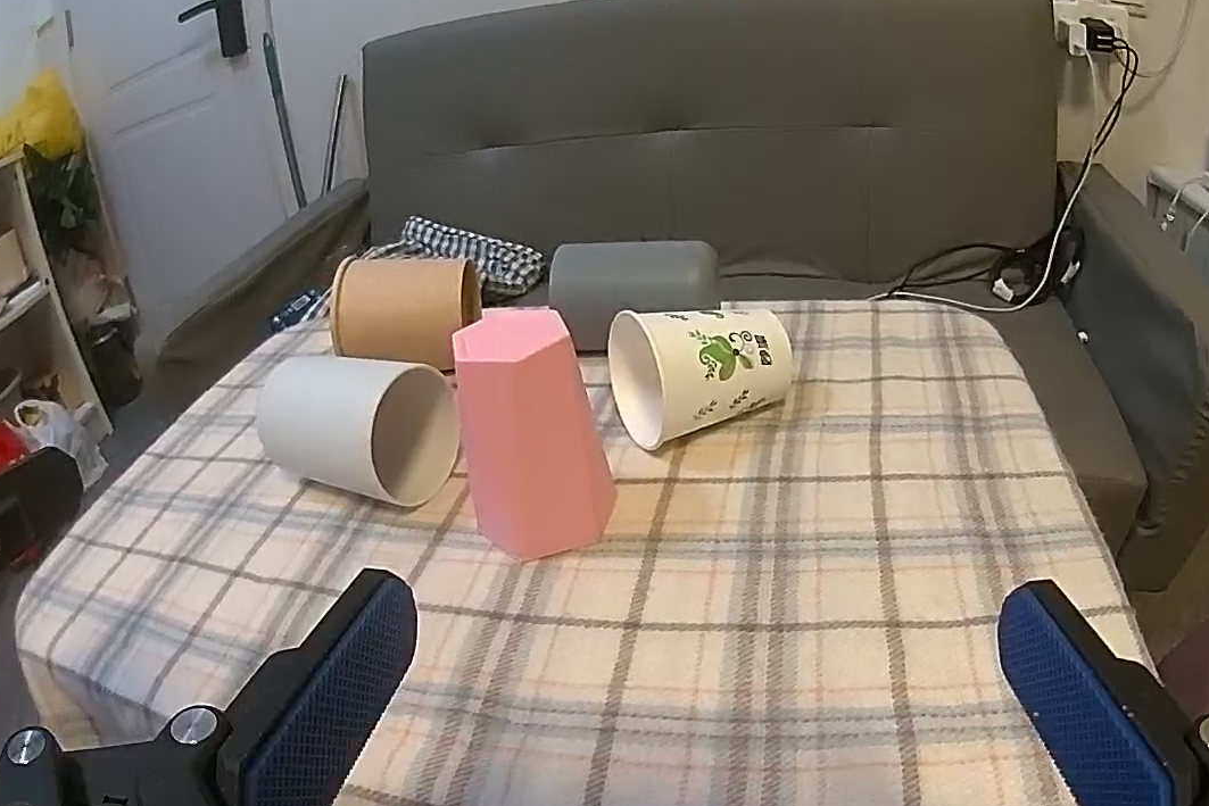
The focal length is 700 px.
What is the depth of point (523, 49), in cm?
101.2
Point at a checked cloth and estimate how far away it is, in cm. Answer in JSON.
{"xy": [739, 723], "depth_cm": 22.1}
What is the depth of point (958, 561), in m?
0.278
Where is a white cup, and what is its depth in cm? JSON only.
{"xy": [682, 368], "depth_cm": 33.5}
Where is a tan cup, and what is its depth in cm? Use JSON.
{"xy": [391, 307], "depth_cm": 40.9}
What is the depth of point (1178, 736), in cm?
6.1
